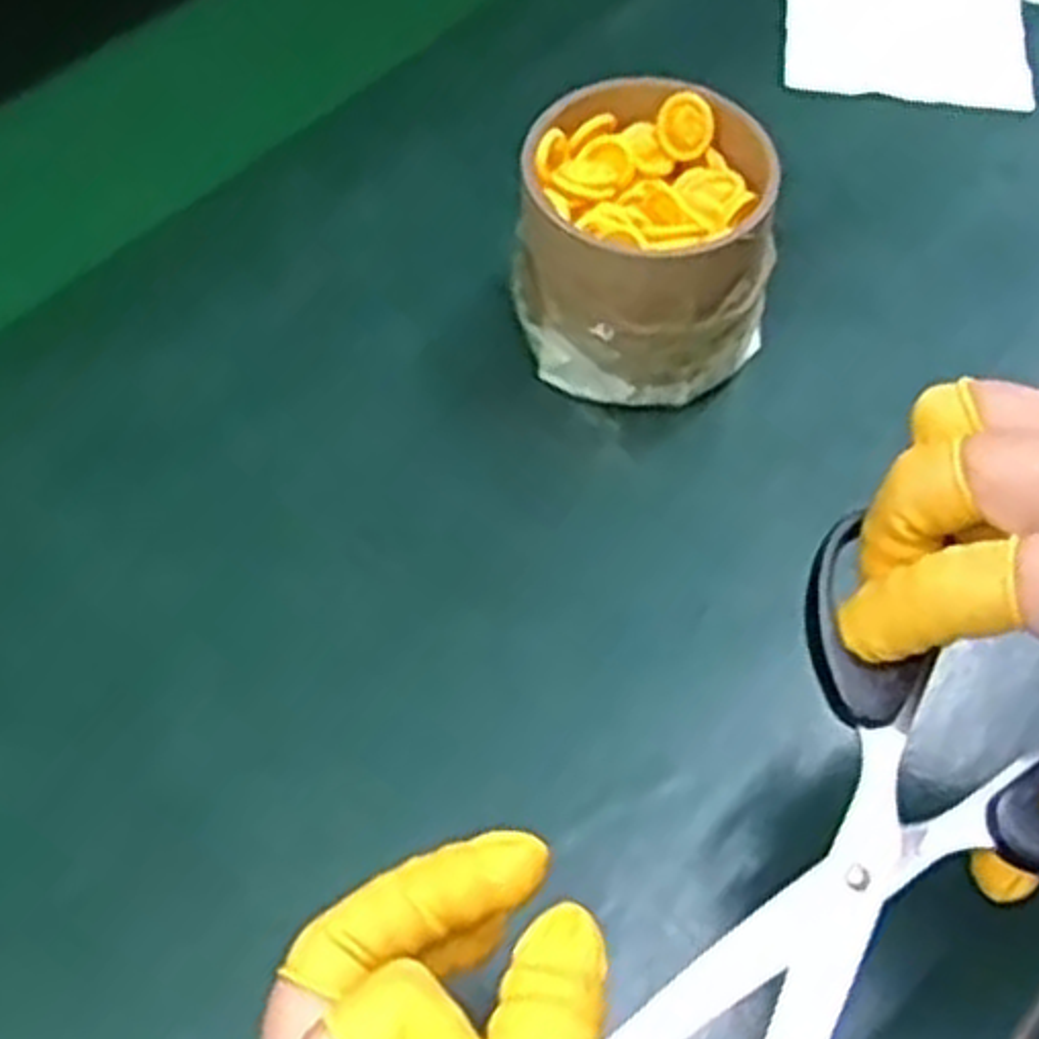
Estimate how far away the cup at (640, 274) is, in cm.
46.9
